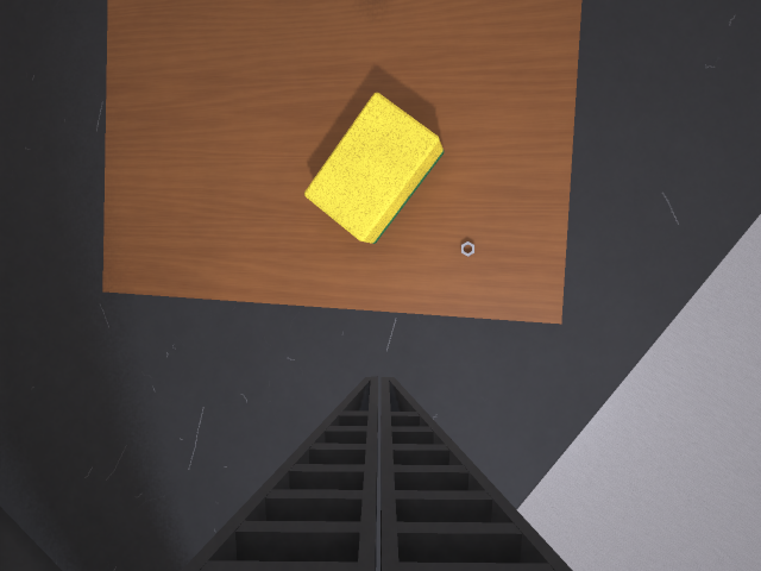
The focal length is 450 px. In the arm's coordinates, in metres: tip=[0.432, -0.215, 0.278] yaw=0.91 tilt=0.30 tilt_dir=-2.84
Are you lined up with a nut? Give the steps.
Nut: pixel (465, 245)
Going straight down, the gripper lands at: (453, 315)
Offset right in the image: about 0.009 m
Offset up in the image: about 0.052 m
Image right, in the arm's axes = (cos(yaw), sin(yaw)) = (cos(0.91), sin(0.91)) = (0.614, 0.790)
Image up, in the arm's axes = (-sin(yaw), cos(yaw)) = (-0.790, 0.614)
Move = offset right * image right + offset up * image up = 0.009 * (0.614, 0.790) + 0.052 * (-0.790, 0.614) = (-0.036, 0.039) m
Goal = tip + move = (0.432, -0.215) + (-0.036, 0.039) = (0.396, -0.176) m
Length of the move = sqrt((-0.036)^2 + 0.039^2) = 0.053 m
Lined up (within 0.02 m)? 0.053 >= 0.02, so no
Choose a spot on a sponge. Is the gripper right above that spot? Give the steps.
Sponge: pixel (375, 169)
Going straight down, the gripper lands at: (453, 315)
Offset right in the image: about -0.052 m
Offset up in the image: about 0.104 m
Image right, in the arm's axes = (cos(yaw), sin(yaw)) = (cos(0.91), sin(0.91)) = (0.614, 0.790)
Image up, in the arm's axes = (-sin(yaw), cos(yaw)) = (-0.790, 0.614)
Move = offset right * image right + offset up * image up = -0.052 * (0.614, 0.790) + 0.104 * (-0.790, 0.614) = (-0.114, 0.023) m
Goal = tip + move = (0.432, -0.215) + (-0.114, 0.023) = (0.318, -0.192) m
Length of the move = sqrt((-0.114)^2 + 0.023^2) = 0.116 m
Lined up (within 0.02 m)? 0.116 >= 0.02, so no
